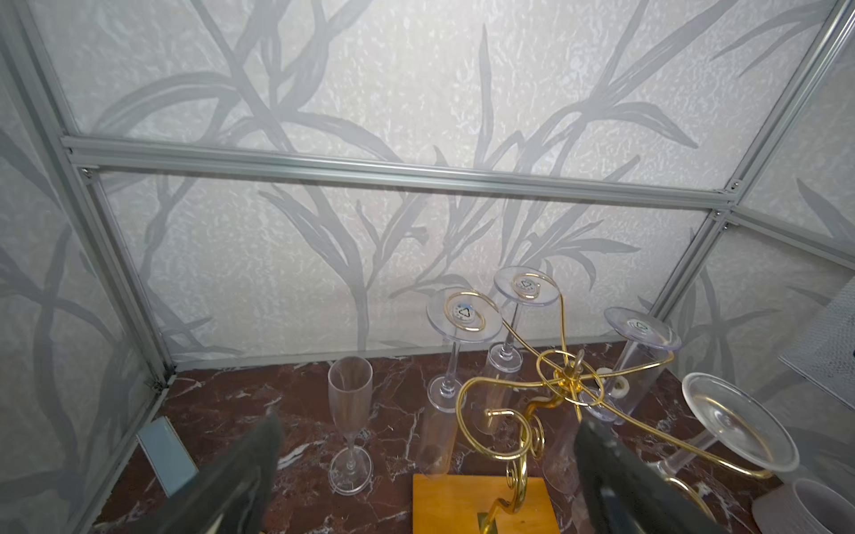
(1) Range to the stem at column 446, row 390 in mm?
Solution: 331
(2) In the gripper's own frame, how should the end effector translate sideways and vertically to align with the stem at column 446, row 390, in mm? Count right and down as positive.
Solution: (23, 177)
